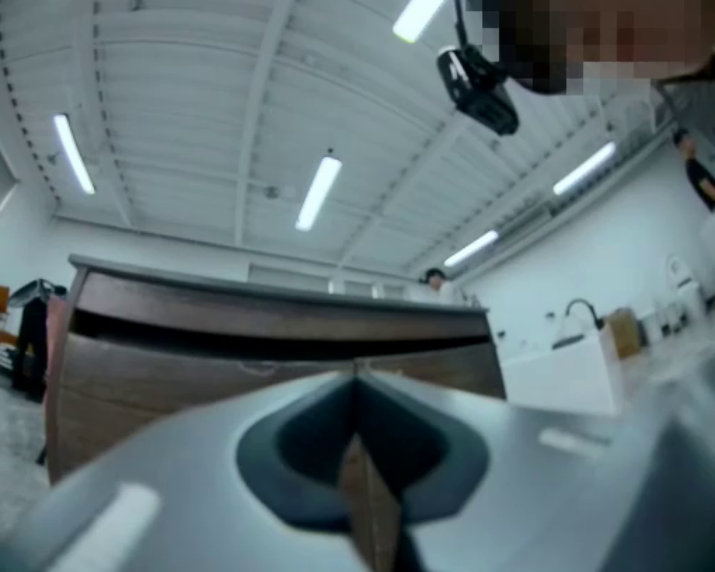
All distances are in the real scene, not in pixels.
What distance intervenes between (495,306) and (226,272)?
5.343 meters

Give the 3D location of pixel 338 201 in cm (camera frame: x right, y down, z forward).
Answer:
(-26.2, -118.5, 277.7)

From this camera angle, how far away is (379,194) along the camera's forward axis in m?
2.728

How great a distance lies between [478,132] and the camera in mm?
1878

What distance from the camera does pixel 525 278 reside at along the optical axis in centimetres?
367.7

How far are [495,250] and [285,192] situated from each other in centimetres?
409.9

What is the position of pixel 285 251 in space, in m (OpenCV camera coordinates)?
(-1.267, -0.595, 3.529)

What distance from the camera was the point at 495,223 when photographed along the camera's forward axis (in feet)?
11.361

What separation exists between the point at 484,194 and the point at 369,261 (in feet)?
8.127

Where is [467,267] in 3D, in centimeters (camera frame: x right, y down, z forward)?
(259.9, -41.8, 463.9)

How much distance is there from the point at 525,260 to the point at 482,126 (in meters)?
3.049

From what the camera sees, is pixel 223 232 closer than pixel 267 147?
No

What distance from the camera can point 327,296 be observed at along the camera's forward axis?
0.928 ft

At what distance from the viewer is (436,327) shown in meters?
0.375

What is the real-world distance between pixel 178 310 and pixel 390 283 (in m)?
4.657

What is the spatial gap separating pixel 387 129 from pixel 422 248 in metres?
2.619

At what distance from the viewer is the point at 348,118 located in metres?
1.720

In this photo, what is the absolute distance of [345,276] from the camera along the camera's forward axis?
4.211 m

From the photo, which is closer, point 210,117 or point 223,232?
point 210,117

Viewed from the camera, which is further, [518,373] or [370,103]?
[370,103]

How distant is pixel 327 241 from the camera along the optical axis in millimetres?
3655

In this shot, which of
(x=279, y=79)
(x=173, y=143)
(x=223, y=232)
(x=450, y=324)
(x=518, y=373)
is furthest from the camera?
(x=223, y=232)

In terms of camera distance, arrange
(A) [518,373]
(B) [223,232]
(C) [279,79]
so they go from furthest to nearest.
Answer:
(B) [223,232], (C) [279,79], (A) [518,373]
